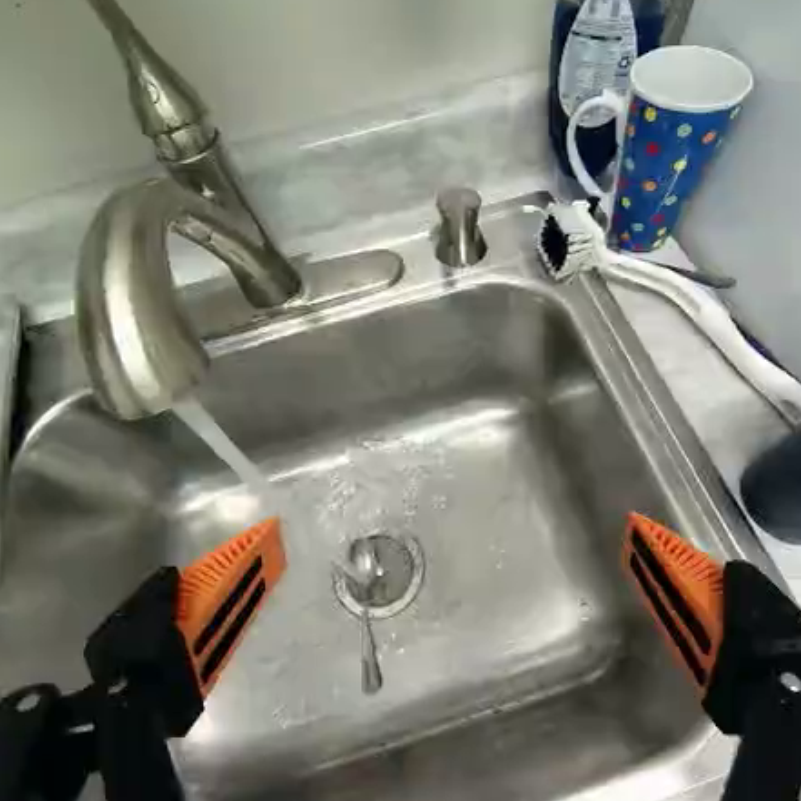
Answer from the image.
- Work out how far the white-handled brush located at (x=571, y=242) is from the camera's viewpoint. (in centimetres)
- Roughly 38.5cm
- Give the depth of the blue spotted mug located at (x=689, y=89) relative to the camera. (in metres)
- Roughly 0.322m
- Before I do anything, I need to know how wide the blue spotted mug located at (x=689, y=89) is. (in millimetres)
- Roughly 111mm
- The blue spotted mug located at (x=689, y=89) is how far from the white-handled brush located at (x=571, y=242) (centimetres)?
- Roughly 13.3cm
